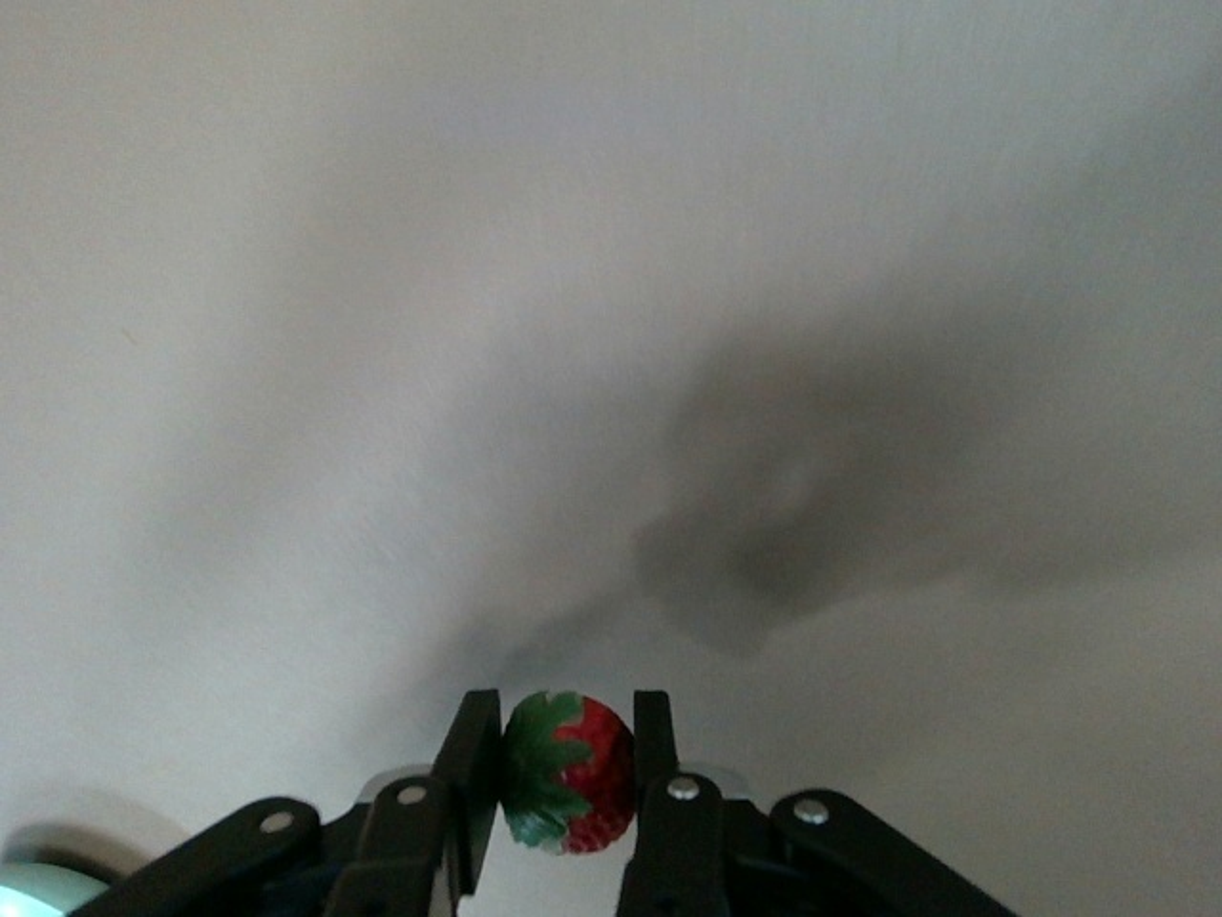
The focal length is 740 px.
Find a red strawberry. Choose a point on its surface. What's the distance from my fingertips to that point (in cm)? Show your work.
Where the fingertips would meet: at (567, 730), depth ~ 16.4 cm
Red strawberry: at (566, 793), depth ~ 13.7 cm
Forward = object depth - fingertip depth = 13.7 - 16.4 = -2.7 cm
Right of the fingertips ~ 0.2 cm
Down from the fingertips ~ 0.2 cm
Total distance = sqrt(forward**2 + right**2 + down**2) = sqrt((-2.7)**2 + 0.2**2 + 0.2**2) = 2.7 cm
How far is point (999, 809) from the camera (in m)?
0.19
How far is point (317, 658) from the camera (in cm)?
24.5
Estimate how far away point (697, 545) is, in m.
0.19
